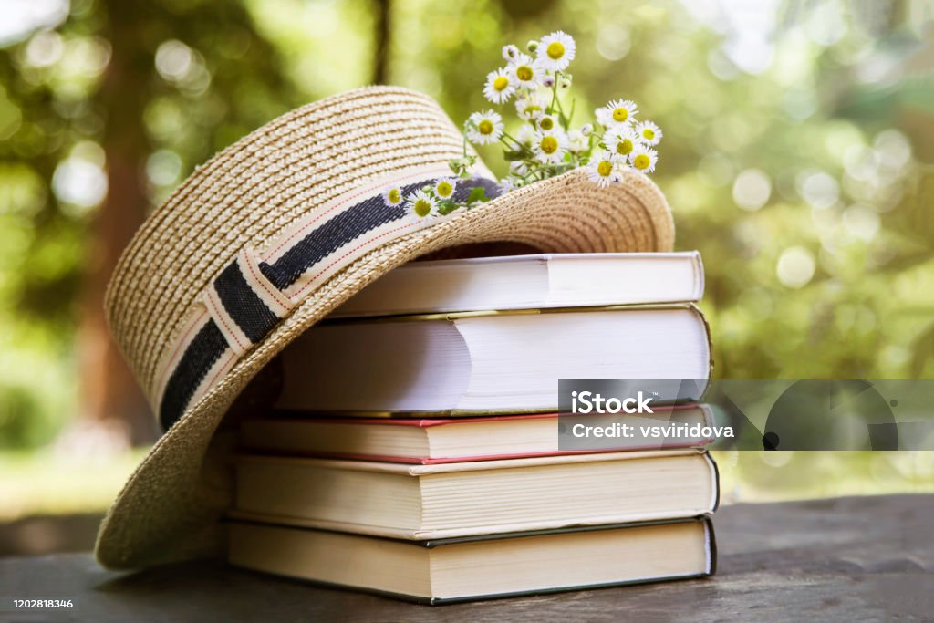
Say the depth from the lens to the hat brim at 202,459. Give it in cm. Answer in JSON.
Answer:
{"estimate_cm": 67.7}
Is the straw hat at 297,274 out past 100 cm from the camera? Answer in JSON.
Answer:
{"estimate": false}
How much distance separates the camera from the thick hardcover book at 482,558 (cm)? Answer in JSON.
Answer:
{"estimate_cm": 58.1}
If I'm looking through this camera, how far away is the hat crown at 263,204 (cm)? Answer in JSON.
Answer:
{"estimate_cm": 61.8}
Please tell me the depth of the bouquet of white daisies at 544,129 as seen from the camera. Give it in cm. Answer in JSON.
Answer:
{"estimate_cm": 63.9}
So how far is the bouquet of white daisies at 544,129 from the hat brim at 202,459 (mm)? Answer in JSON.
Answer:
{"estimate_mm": 230}
